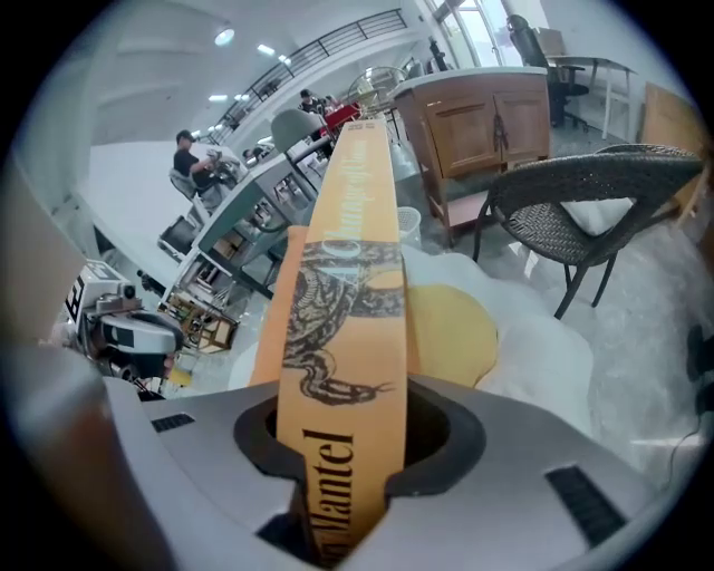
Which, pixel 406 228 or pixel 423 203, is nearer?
pixel 406 228

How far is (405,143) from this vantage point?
1.536m

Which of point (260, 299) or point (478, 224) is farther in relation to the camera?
point (260, 299)

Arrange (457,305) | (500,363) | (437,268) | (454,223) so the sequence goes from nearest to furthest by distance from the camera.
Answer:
1. (500,363)
2. (457,305)
3. (437,268)
4. (454,223)

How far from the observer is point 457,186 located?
91.3cm

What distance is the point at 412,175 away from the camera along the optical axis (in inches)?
37.08

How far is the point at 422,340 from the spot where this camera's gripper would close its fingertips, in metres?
0.392

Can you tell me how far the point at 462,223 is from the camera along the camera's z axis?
77.0cm

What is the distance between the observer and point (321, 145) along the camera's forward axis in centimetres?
129.4

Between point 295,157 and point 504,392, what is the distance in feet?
6.931

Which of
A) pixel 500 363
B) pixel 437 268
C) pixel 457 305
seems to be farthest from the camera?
pixel 437 268

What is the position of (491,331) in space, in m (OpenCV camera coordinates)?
(0.344, 0.113, 0.371)

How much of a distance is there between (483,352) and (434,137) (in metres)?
0.730

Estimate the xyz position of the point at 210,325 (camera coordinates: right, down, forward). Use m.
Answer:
(-1.789, 0.438, 1.610)

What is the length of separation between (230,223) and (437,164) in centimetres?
107.3

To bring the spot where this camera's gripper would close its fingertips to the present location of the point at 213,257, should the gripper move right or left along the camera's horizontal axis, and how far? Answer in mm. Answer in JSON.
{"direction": "left", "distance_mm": 1018}

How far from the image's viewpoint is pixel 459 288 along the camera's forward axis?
50.6 cm

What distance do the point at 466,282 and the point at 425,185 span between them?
2.556 ft

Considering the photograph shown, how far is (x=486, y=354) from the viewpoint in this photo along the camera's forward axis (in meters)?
0.347

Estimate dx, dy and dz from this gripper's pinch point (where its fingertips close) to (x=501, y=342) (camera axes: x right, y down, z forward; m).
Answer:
(0.364, 0.084, 0.236)

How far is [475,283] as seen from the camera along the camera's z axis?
1.618ft

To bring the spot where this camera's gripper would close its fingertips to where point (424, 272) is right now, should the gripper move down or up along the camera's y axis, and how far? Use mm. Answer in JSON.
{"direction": "up", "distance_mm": 111}

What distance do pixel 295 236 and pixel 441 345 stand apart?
0.513m

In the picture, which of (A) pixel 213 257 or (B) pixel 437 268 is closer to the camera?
(B) pixel 437 268

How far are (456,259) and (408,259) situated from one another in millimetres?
183

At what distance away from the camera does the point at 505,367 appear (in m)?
0.306

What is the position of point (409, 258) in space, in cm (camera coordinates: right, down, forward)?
(19.8, -12.0, 64.6)
